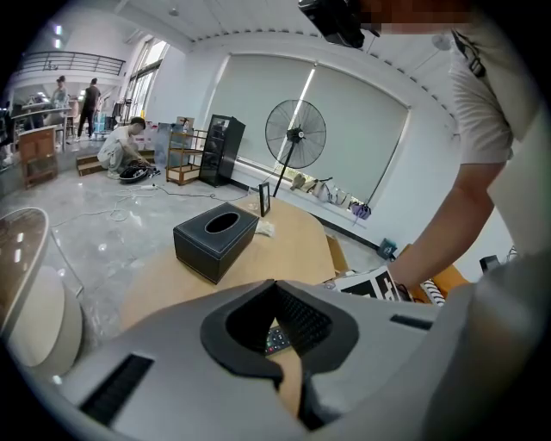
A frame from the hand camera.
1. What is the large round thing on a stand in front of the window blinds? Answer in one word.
Fan
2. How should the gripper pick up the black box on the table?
Grip it gently by its sides
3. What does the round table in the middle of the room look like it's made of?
The tabletop looks like it's made of light-coloured wood.
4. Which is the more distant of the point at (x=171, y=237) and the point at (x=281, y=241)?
point at (x=171, y=237)
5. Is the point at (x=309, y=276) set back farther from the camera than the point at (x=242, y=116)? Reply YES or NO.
NO
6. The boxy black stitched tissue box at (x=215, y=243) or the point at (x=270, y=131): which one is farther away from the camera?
point at (x=270, y=131)
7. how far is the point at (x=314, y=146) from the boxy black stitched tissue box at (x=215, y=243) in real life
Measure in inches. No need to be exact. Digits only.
62
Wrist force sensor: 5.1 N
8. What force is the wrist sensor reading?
5.1 N
